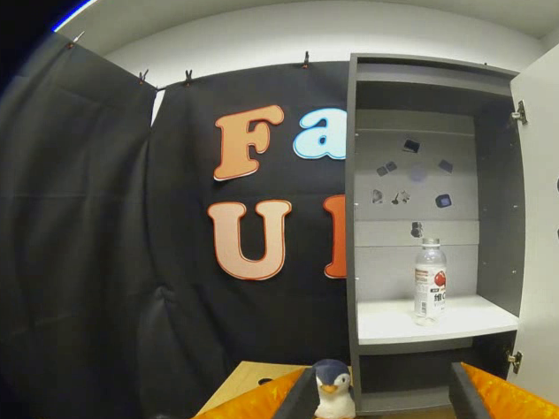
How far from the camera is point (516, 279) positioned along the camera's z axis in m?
0.422

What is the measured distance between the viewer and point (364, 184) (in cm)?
76.9

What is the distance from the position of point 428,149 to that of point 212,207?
775 mm

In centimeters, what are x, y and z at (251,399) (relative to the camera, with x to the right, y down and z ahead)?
(-2.2, 9.4, 10.2)

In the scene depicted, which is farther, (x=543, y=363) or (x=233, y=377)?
(x=233, y=377)

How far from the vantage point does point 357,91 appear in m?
0.590

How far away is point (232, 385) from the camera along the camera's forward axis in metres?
0.768

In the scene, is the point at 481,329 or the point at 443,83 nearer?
the point at 481,329

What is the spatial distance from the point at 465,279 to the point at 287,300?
0.604 metres

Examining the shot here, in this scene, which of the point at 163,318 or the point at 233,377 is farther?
the point at 163,318

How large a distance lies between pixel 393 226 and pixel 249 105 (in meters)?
0.788

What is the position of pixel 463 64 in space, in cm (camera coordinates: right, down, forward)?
(34.6, -37.8, 43.8)

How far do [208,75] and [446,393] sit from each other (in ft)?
5.051

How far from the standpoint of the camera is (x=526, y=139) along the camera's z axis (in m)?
0.387

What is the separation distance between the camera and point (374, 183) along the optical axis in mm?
762

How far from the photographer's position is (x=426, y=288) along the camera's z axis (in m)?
0.481

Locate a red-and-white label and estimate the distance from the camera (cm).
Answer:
[430,279], 47.7 cm

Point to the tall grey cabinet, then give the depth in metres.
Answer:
(353, 213), 0.465 metres

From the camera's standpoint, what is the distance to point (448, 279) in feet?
2.181
